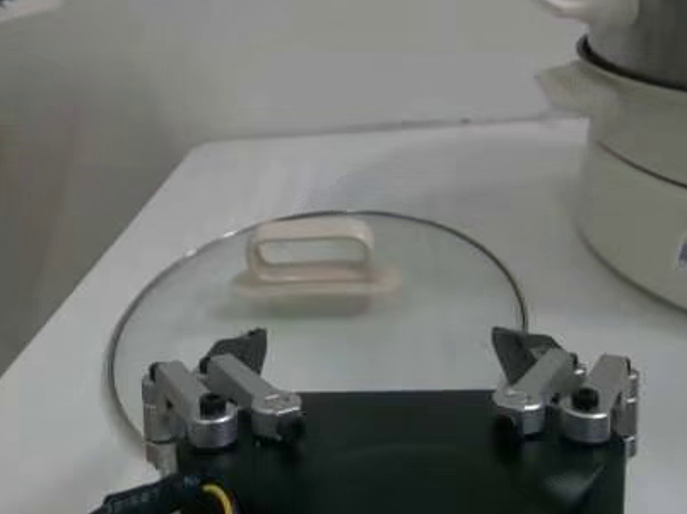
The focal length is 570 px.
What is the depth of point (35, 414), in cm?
34.0
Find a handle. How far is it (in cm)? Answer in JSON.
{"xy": [595, 2], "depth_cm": 33.0}
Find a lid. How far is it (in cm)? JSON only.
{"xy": [378, 296], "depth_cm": 41.3}
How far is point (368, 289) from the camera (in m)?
0.378
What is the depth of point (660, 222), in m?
0.347
